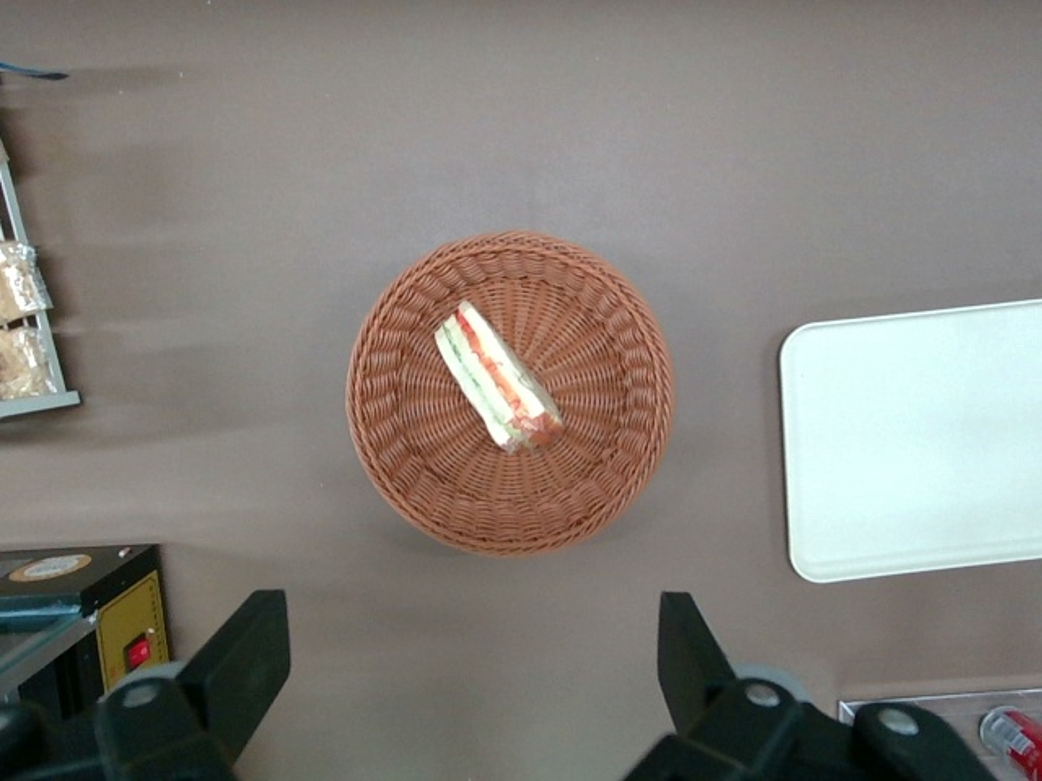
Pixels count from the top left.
Where is the tray at (910, 440) relative to the red switch in the image, left or right?
right

Across the image, toward the basket at (398, 427), which way does the red switch need to go? Left or right?
right

Would a finger opening of 20 cm be wide enough for the basket at (398, 427)?
no

Considering only the vertical axis of the image, is the tray at (910, 440) down or up from the red switch?
up

which way does the red switch move in the image to get to the basket at (398, 427), up or down?
up

